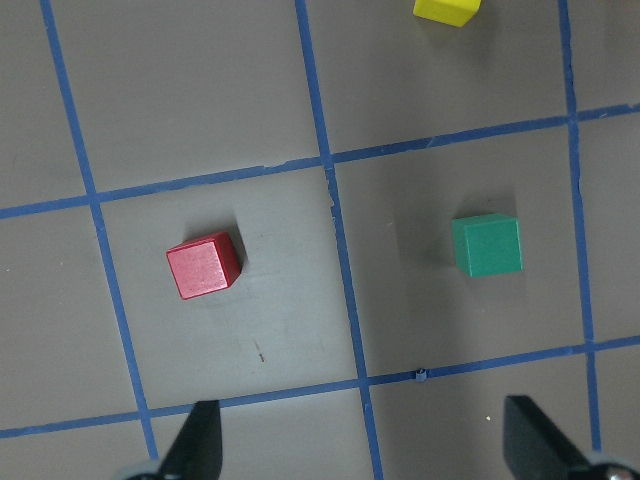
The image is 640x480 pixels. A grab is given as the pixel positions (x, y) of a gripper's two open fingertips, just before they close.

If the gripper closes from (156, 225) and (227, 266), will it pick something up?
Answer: No

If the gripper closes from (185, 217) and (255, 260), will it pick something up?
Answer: No

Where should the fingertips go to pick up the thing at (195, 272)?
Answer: [[170, 243], [239, 286]]

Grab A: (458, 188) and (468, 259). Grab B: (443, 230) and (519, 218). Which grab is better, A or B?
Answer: B

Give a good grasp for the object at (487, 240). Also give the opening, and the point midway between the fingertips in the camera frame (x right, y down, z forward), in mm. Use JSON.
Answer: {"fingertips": [[485, 280], [486, 204]], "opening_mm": 75, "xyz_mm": [159, 1, 449]}

